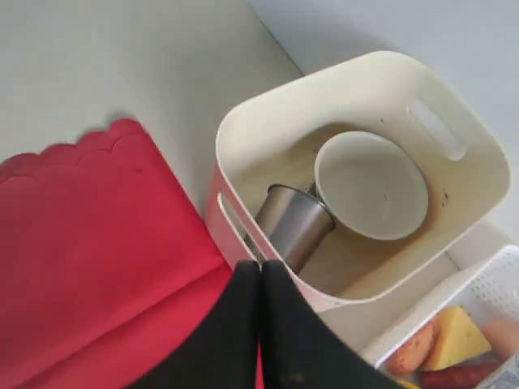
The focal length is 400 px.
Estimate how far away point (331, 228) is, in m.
0.389
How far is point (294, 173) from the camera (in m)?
0.460
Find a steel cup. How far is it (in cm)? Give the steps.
Pixel: (293, 223)
Edge pixels: (263, 202), (319, 244)
Apparent size = √((319 - 263)² + (244 - 202)²) = 70 px
Real size ≈ 6.6 cm
Distance = focal length · real size / apparent size = 400 · 6.6 / 70 = 37.7 cm
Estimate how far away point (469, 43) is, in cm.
34.2
